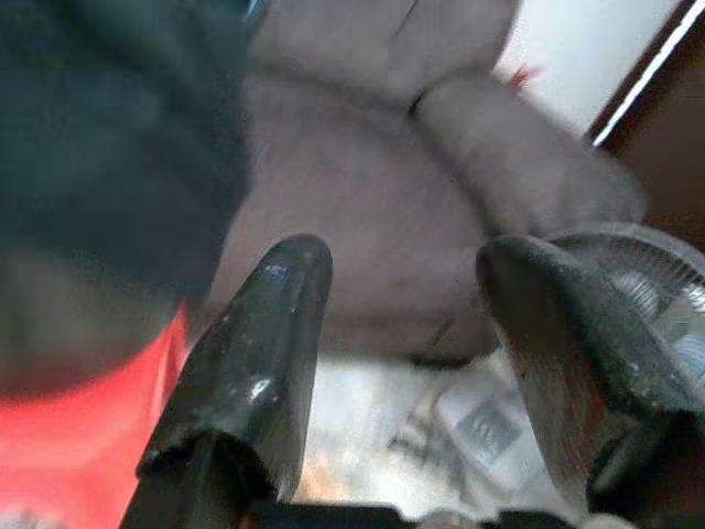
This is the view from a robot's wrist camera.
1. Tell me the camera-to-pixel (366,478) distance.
Roughly 834 mm from the viewpoint.
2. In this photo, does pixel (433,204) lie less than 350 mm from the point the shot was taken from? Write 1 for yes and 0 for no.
0
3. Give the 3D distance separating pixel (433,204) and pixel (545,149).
Approximately 247 mm.
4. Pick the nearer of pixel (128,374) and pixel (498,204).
Closer: pixel (128,374)
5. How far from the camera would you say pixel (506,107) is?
About 948 mm from the camera.
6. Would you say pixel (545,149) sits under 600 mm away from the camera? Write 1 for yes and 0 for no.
0
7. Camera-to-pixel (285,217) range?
Maybe 668 mm.
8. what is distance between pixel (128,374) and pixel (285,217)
Close to 347 mm.
